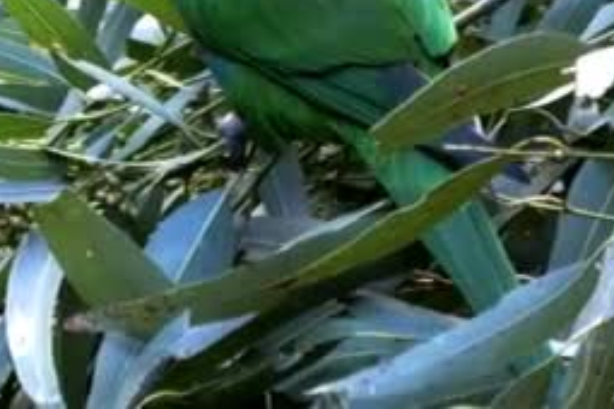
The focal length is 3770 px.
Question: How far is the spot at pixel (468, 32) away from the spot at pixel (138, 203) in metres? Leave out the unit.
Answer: 0.16

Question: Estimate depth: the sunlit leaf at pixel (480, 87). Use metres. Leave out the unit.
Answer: 1.29

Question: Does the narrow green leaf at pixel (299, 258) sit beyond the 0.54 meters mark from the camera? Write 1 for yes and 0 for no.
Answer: 1

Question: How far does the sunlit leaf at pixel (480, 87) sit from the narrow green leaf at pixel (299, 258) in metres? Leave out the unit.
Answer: 0.09

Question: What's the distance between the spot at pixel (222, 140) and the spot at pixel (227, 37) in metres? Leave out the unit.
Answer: 0.05

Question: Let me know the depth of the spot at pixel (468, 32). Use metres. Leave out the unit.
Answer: 1.47

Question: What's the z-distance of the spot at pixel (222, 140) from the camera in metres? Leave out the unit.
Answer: 1.42

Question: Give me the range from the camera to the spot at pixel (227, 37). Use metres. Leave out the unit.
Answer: 1.45

